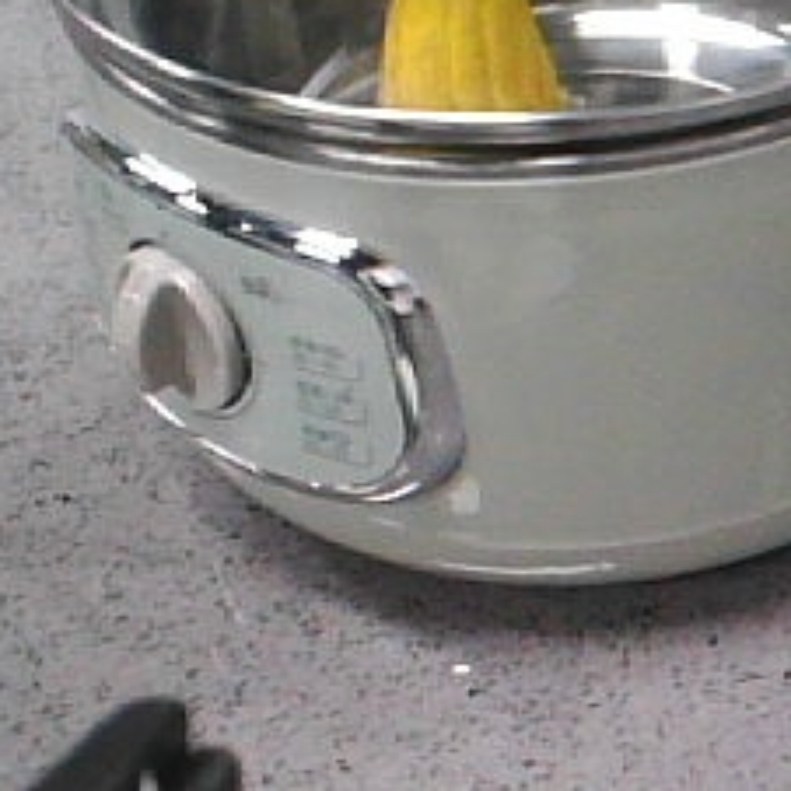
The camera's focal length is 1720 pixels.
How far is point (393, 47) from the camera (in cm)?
45.4
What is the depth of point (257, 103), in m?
0.334
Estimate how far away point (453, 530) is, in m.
0.382
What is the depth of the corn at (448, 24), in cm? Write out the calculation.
True span: about 4.0 cm
Edge pixels: (386, 24), (537, 24)
Span in the image = 537 - 386 = 151 px
Distance = focal length * true span / span in the image = 1720 * 4.0 / 151 = 45.6 cm
